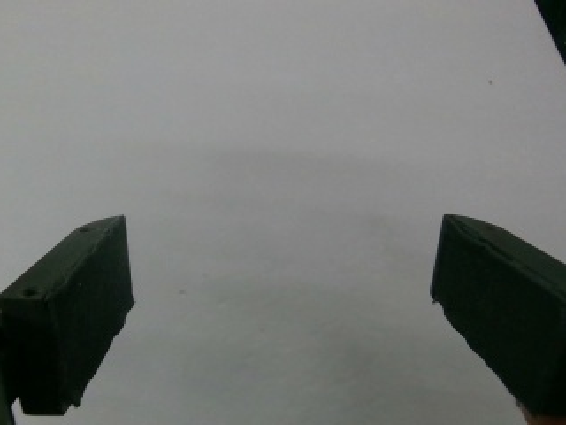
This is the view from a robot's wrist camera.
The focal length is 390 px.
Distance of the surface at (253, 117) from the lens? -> 17.7 centimeters
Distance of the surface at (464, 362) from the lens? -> 13.0 centimeters
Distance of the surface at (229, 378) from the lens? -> 12.2 centimeters
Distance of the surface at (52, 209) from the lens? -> 14.8 centimeters
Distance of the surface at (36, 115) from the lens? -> 17.2 centimeters
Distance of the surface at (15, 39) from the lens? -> 19.9 centimeters
